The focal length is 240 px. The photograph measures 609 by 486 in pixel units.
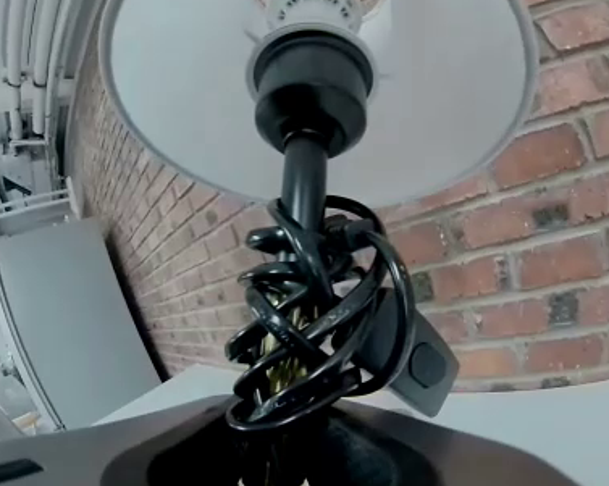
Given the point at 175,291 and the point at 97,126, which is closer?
the point at 175,291

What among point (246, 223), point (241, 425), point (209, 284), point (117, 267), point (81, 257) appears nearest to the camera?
point (241, 425)

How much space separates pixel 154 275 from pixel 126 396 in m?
0.630

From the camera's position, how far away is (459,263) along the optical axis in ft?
0.907

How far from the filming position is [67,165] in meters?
1.742

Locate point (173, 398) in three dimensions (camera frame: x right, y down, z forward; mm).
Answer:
(-380, 455, 566)

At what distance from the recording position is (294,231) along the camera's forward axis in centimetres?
8.8

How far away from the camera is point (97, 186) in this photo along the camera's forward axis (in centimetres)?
107.1

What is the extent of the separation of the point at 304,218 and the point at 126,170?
984 millimetres

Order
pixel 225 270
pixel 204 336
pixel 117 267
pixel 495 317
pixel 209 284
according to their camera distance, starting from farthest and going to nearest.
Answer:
pixel 117 267 → pixel 204 336 → pixel 209 284 → pixel 225 270 → pixel 495 317

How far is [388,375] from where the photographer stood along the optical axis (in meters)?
0.077

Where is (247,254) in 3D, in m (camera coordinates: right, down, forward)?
(-0.114, 0.022, 0.482)

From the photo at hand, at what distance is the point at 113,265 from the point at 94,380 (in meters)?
0.700

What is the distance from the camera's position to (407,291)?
0.269ft

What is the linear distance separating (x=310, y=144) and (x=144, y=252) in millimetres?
952

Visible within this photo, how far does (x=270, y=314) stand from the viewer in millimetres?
78

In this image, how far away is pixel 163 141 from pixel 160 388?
0.846m

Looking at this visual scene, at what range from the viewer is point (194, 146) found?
13.5 cm

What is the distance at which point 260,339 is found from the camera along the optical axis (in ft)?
0.280

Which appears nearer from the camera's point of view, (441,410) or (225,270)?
(441,410)

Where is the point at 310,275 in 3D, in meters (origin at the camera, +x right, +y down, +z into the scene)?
(0.002, 0.011, 0.083)

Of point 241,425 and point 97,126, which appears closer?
point 241,425

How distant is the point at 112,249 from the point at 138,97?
1.413 metres
